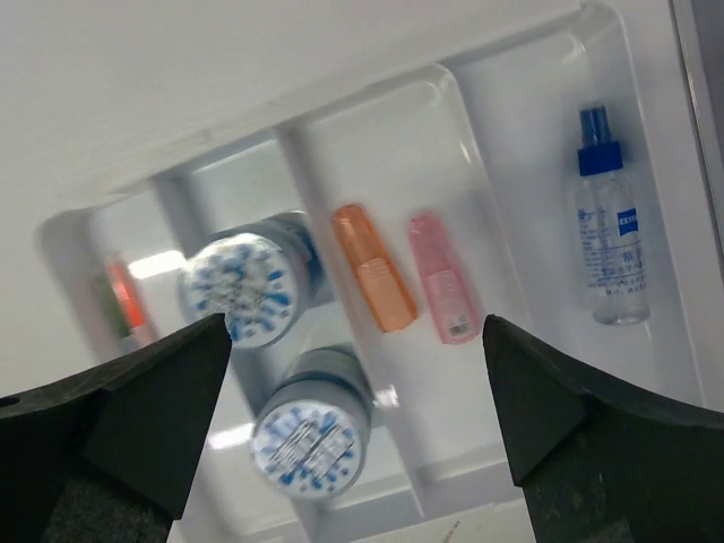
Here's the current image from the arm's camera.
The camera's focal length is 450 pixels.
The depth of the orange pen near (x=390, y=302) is 282 mm.
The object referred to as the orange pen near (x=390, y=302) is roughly 86 mm long.
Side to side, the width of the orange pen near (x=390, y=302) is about 24 mm.
